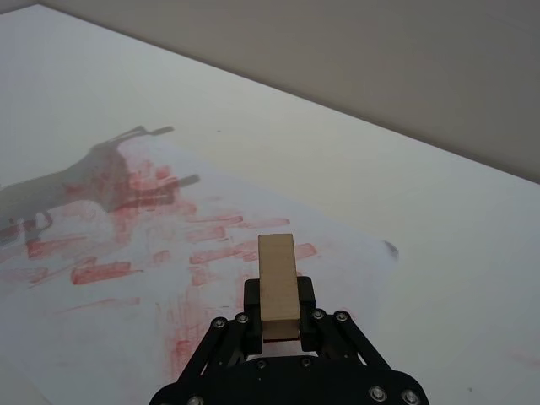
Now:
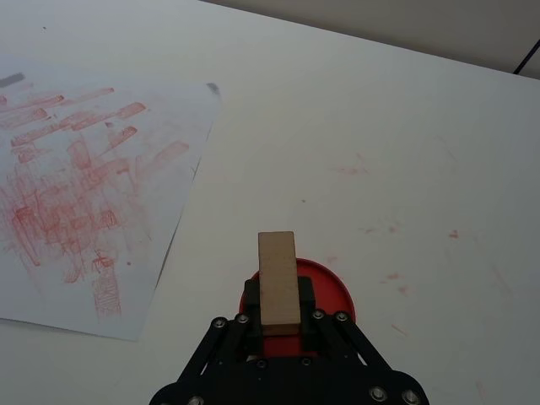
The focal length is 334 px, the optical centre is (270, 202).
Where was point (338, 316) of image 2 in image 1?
on the gripper
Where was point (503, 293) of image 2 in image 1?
out of view
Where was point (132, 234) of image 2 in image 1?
hidden
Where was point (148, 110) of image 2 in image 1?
[321, 253]
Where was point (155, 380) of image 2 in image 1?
out of view
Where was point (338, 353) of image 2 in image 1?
on the gripper
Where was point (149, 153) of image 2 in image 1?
hidden
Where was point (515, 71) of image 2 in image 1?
out of view
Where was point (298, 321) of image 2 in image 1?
moved
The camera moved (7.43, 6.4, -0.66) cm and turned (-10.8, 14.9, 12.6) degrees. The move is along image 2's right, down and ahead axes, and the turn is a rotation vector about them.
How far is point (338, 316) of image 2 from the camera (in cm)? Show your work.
Same point in image 1: it moves with the camera, so can't triangulate
Depth ≈ 14.6 cm
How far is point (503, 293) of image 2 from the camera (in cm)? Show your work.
Same point in image 1: out of view, so can't triangulate
Depth ≈ 23.3 cm
